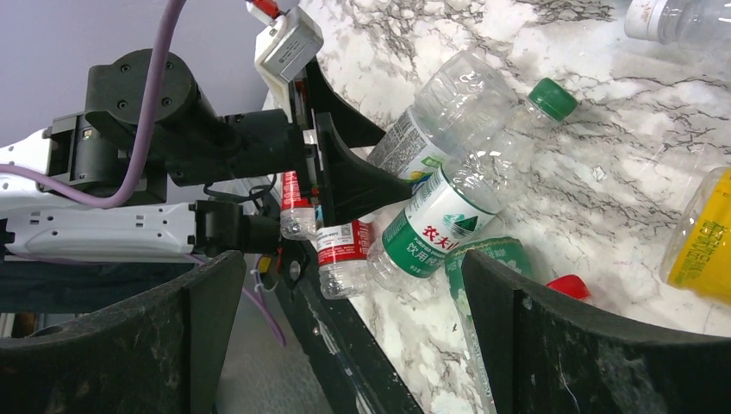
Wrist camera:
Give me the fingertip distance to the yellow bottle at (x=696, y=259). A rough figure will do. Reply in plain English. My estimate: 165 mm.
